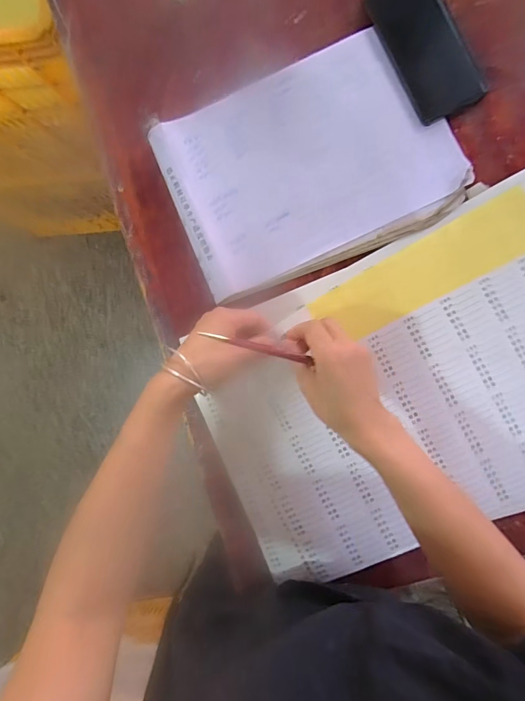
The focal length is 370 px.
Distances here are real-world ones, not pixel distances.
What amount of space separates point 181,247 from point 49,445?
1.356 meters

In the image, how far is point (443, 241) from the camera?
0.421m

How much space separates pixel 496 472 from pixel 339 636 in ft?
0.853

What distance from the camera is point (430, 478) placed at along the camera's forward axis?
1.051 feet

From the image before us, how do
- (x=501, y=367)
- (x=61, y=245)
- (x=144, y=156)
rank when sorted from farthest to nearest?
(x=61, y=245), (x=144, y=156), (x=501, y=367)

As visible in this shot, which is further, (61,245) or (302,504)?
(61,245)

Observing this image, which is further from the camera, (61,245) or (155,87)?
(61,245)

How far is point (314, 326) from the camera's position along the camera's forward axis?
1.188 ft

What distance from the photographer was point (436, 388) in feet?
1.404

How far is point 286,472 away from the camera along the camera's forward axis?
1.457 ft

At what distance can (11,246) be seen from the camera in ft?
4.576

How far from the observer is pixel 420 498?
1.048 feet

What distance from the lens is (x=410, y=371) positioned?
0.429m

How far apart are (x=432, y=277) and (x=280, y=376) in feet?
0.674

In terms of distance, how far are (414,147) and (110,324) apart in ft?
4.067

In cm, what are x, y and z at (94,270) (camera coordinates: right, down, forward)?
(-62.1, -29.6, 138.2)

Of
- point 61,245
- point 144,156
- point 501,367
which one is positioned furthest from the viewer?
point 61,245

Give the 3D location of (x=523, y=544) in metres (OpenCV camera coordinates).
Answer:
(0.304, 0.226, 0.434)

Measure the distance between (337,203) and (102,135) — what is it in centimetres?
30.1

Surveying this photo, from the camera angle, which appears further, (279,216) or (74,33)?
(74,33)

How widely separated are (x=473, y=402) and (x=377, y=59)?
15.61 inches

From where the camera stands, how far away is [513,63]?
416 millimetres

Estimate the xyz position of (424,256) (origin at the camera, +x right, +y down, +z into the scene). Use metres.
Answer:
(0.183, -0.106, 0.421)
